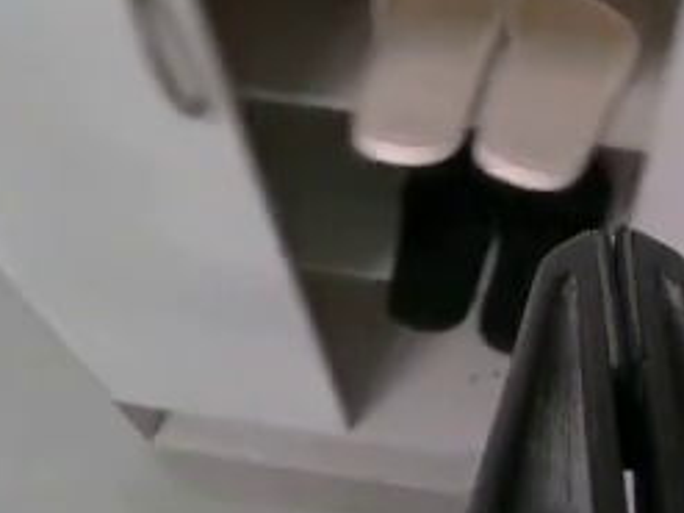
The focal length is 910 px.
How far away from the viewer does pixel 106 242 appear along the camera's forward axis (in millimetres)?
777

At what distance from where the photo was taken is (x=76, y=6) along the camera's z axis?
1.796 feet

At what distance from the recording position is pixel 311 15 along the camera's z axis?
716 mm

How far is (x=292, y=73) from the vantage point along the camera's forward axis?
2.259 feet

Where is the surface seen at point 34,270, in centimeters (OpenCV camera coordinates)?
(-25.3, 1.4, 85.1)

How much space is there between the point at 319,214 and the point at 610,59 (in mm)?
363

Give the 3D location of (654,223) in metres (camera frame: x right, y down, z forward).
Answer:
(0.202, -0.023, 0.568)

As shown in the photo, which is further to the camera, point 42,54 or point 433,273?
point 433,273

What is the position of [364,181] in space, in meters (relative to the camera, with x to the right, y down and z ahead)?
(0.025, -0.074, 0.923)

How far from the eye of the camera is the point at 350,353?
1.059 metres

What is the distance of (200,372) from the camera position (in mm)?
988

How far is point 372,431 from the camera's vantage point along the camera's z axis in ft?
3.471

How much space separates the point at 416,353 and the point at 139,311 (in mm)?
347

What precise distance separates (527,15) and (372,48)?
116 mm

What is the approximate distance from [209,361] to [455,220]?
286 mm

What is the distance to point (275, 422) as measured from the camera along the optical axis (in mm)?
1071

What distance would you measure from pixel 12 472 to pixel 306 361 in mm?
571

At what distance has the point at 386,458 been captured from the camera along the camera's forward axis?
116.7 cm

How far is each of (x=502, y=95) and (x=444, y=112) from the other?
0.043 metres
